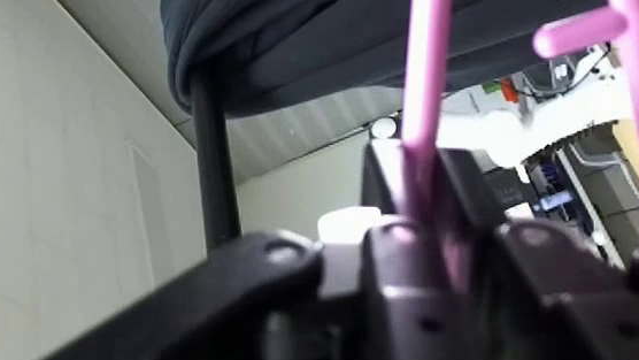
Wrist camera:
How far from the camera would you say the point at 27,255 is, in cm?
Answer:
275.4 cm.
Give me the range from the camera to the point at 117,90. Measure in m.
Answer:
4.152 m.
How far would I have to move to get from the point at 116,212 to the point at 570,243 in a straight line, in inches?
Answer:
140.7 in.
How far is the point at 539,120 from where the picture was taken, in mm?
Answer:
2587 mm.
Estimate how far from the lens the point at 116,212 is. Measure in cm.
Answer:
358.5 cm.
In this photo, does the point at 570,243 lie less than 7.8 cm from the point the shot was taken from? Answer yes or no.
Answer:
No.
